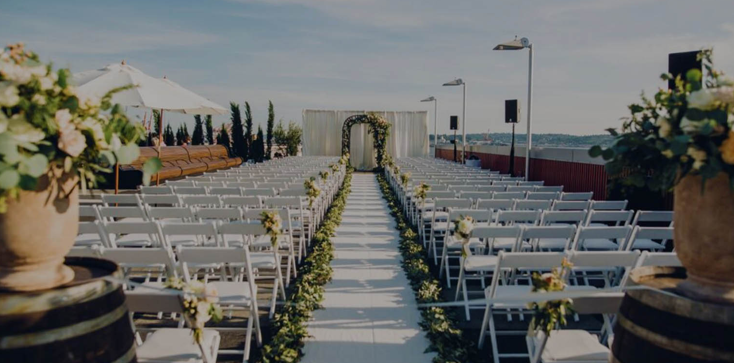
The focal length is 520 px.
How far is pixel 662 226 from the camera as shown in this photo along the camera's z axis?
6.78 metres

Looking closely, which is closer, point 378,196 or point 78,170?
point 78,170

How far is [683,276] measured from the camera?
6.90ft

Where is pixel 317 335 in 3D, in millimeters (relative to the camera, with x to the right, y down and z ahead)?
(-372, 1147, 3867)

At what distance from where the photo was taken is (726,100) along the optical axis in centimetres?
162

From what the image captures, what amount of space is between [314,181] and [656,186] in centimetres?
708

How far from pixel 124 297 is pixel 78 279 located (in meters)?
0.17

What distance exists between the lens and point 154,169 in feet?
6.54

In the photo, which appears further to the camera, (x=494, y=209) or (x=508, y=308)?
(x=494, y=209)

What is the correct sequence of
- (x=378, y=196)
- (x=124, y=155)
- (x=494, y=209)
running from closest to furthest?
(x=124, y=155), (x=494, y=209), (x=378, y=196)

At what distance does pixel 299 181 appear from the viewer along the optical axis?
358 inches

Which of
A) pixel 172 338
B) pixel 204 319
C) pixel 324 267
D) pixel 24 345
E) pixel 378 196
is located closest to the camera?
pixel 24 345

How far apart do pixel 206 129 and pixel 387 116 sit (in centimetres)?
890

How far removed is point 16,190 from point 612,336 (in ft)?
9.65

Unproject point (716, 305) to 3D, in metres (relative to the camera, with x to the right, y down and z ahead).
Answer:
(1.14, 0.40, 1.68)

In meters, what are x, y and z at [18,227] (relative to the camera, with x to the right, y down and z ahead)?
(-1.15, 0.15, 1.73)

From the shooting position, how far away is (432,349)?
3591 millimetres

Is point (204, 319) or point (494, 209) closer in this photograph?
point (204, 319)

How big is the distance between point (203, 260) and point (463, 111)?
16.7 meters

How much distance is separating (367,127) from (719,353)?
77.1 feet

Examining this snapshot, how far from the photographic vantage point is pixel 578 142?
18067 mm

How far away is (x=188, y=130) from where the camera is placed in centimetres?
2571

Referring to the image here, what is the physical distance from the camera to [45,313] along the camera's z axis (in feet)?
5.49
